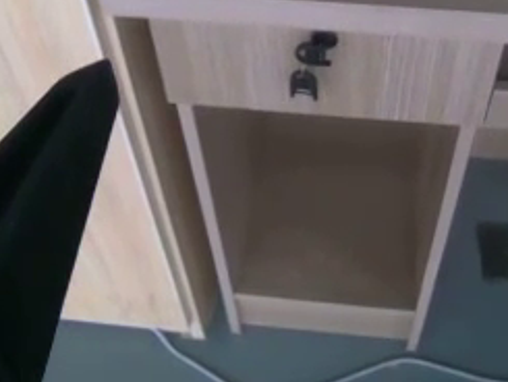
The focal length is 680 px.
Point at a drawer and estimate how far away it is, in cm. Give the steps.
Pixel: (401, 77)
Endpoints: (159, 61), (492, 85)
Size in the image = sqrt((492 - 159)^2 + (85 - 61)^2) = 334 px
Physical size ≈ 28.4 cm
Distance from the camera = focal length * physical size / size in the image = 680 * 28.4 / 334 = 57.8 cm
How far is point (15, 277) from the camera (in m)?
0.090
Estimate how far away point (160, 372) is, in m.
0.983
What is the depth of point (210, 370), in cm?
98.6
